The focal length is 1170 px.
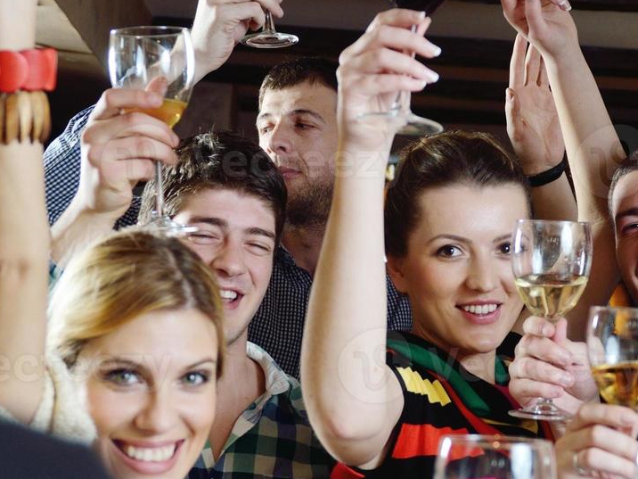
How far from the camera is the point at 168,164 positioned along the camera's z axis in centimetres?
124

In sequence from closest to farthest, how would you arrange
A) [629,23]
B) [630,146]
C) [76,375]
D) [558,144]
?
1. [76,375]
2. [558,144]
3. [629,23]
4. [630,146]

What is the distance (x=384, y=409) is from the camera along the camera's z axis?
50.1 inches

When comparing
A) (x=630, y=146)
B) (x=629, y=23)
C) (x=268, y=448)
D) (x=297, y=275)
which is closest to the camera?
(x=268, y=448)

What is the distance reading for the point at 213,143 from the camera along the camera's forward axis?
1.74 metres

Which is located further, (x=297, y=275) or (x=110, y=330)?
(x=297, y=275)

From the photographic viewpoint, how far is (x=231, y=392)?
63.9 inches

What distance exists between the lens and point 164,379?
1106 mm

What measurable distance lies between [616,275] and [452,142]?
493mm

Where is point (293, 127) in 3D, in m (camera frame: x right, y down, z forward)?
(-0.06, -0.25, 2.65)

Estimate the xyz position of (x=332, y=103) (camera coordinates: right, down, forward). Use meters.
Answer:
(0.03, -0.31, 2.69)

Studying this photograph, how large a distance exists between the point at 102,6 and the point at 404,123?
3.89m

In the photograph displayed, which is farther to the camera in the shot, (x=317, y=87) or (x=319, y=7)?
(x=319, y=7)

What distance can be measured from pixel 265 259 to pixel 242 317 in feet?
0.33

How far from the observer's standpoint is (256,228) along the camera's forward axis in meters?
1.67

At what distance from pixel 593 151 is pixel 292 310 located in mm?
707

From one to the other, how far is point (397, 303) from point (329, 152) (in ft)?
1.56

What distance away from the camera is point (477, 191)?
5.51ft

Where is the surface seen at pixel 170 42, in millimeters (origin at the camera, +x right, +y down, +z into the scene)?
(-161, -215, 1294)

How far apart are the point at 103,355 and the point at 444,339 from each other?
2.23 ft

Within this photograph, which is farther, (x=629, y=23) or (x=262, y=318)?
(x=629, y=23)

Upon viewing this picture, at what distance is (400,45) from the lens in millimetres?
1109

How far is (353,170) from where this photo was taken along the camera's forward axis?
1.17 m
